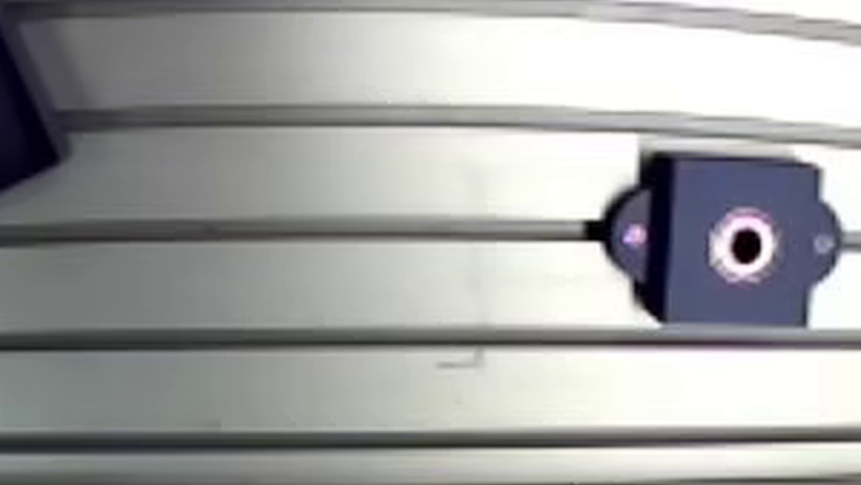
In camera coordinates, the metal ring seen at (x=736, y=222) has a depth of 45 centimetres.
